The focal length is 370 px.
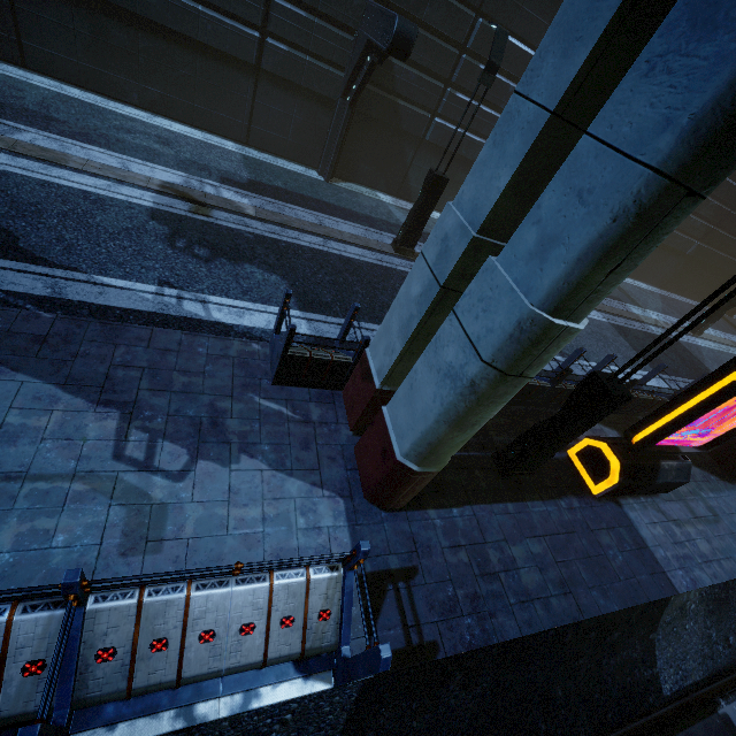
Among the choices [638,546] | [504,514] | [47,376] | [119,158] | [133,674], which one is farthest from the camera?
[119,158]

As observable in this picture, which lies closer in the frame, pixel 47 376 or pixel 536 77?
pixel 536 77

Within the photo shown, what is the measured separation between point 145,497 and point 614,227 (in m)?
5.27

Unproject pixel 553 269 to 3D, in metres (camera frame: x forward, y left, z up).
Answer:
(2.87, -1.45, 0.77)

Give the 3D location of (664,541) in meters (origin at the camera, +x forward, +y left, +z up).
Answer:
(7.27, -5.85, -3.42)

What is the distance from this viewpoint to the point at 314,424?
5922mm

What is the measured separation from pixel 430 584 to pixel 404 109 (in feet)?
47.0

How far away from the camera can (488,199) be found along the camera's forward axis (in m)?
3.65

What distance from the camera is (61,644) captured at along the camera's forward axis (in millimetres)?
2473

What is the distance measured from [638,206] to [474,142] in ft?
46.6

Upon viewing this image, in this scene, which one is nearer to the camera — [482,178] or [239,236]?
[482,178]

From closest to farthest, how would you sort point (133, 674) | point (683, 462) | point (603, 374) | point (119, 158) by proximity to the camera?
point (133, 674) < point (603, 374) < point (683, 462) < point (119, 158)

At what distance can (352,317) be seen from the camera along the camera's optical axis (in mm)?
6520

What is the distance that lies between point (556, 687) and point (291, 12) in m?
16.4

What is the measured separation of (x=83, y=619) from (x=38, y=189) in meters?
8.13

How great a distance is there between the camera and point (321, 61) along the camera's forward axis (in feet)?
38.0

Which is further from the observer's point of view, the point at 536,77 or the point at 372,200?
the point at 372,200

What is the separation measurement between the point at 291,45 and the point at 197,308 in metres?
9.84

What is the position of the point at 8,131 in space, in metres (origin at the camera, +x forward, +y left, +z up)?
(8.09, 7.90, 5.20)

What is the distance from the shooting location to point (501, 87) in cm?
1300

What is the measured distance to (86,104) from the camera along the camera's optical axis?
10375 millimetres

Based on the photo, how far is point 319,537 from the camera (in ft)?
15.6

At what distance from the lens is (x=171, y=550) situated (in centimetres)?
405
